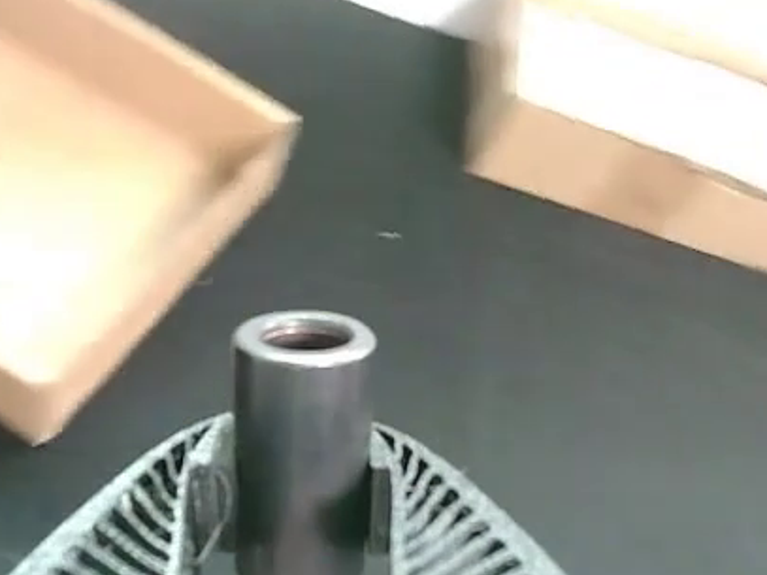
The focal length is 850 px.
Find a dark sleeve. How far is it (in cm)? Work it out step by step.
Pixel: (302, 479)
Edge pixels: (234, 454), (368, 454)
Size in the image = 368 - 234 = 134 px
True size ≈ 1.9 cm
Distance from the camera = focal length · true size / size in the image = 850 · 1.9 / 134 = 12.1 cm
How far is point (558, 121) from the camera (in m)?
0.407
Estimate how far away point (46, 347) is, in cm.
31.0
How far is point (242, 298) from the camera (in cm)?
35.2
